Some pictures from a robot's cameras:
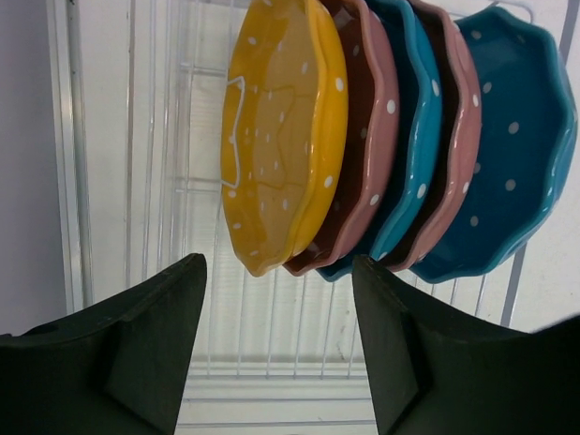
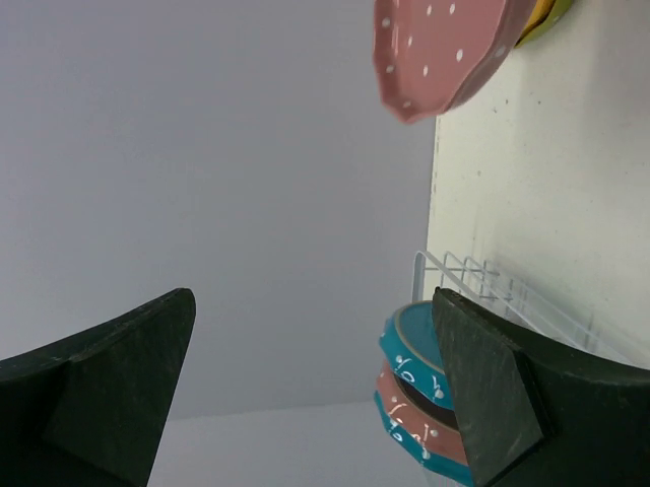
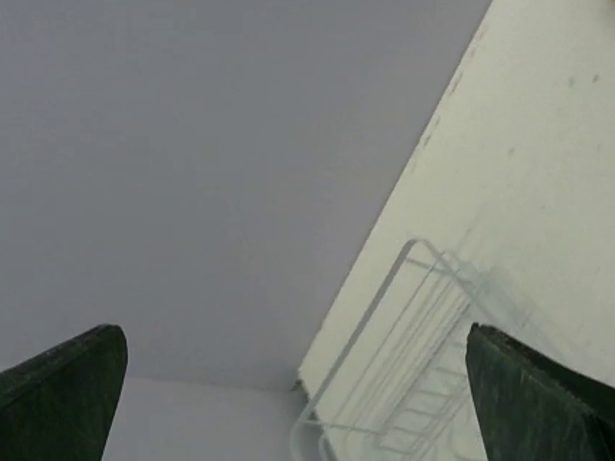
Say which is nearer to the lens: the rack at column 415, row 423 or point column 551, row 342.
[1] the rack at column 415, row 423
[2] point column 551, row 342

[2]

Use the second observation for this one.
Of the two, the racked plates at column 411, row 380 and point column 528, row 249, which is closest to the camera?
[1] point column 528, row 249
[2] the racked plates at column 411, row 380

[2]

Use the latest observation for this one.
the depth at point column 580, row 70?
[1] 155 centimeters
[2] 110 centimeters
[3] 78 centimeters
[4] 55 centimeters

[4]

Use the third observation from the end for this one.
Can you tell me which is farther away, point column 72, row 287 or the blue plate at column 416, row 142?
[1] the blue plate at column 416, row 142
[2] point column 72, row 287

[2]

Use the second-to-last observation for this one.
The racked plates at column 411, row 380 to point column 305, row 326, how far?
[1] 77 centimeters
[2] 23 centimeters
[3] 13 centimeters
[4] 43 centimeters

[4]

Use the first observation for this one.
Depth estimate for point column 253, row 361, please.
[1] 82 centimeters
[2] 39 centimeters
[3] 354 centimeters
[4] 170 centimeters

[2]

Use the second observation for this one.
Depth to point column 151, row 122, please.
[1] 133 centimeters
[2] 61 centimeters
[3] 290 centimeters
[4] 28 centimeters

[2]

